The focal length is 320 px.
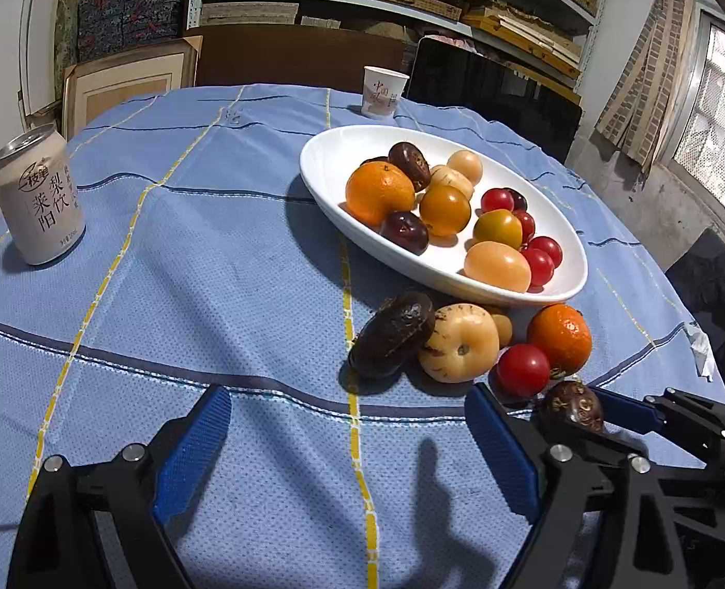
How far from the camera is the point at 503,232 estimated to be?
203 millimetres

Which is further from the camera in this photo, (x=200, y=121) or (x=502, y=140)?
(x=502, y=140)

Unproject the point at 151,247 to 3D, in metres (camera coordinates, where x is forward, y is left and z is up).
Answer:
(0.170, 0.134, 0.031)

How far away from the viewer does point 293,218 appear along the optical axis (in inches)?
8.74

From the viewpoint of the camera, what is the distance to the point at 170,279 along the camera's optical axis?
15.7cm

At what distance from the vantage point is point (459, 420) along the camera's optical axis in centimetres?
14.3

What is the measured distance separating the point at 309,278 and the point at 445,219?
102mm

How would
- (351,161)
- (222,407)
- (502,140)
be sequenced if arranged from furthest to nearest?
1. (502,140)
2. (351,161)
3. (222,407)

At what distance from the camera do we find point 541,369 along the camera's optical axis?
0.480 feet

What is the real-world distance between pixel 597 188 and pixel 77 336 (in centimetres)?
193.3

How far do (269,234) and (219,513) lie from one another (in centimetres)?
16.8

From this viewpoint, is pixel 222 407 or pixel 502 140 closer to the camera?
pixel 222 407

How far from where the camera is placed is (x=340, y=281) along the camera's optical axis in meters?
0.19

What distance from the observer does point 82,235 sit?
0.548ft

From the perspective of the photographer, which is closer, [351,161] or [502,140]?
[351,161]

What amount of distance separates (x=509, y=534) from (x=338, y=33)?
56.02 inches

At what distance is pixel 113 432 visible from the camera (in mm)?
97

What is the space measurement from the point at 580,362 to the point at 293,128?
1.261ft

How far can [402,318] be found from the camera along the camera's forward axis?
0.13 meters

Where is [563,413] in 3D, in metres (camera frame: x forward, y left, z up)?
(0.131, -0.104, -0.059)

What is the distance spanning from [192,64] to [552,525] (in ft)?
4.58

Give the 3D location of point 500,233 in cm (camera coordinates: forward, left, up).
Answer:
(20.3, -9.6, 4.2)

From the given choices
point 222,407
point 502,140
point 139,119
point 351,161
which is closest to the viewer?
point 222,407
